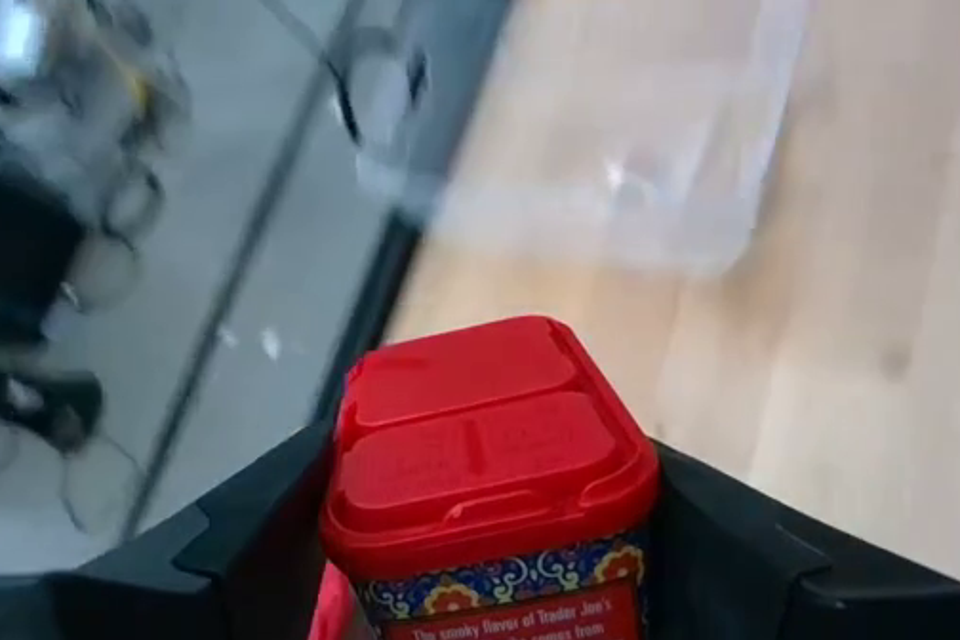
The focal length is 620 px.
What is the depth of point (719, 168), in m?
0.313
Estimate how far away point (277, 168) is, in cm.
178.8
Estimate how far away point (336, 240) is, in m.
1.580
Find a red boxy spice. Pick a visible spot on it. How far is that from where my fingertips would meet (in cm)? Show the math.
Where the fingertips would meet: at (471, 457), depth ≈ 11.0 cm
Red boxy spice: at (488, 448), depth ≈ 8.5 cm
Forward = object depth − fingertip depth = 8.5 − 11.0 = -2.5 cm
Right of the fingertips ≈ 0.0 cm
Down from the fingertips ≈ -0.5 cm
Total distance = √(forward² + right² + down²) = √((-2.5)² + 0.0² + (-0.5)²) = 2.5 cm
